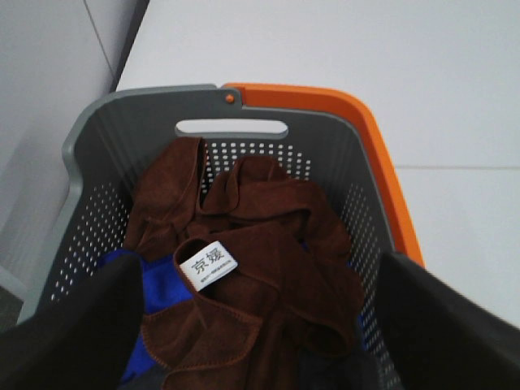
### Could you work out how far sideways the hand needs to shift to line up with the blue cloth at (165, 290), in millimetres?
Left 79 millimetres

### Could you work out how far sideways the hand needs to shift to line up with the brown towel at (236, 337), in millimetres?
Left 13 millimetres

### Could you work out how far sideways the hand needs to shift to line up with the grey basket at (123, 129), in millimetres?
Left 127 millimetres

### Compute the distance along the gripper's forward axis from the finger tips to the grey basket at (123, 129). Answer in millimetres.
Approx. 283 millimetres

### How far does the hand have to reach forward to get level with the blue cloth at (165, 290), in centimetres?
Approx. 19.3 centimetres

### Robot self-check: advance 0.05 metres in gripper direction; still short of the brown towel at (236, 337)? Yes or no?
Yes

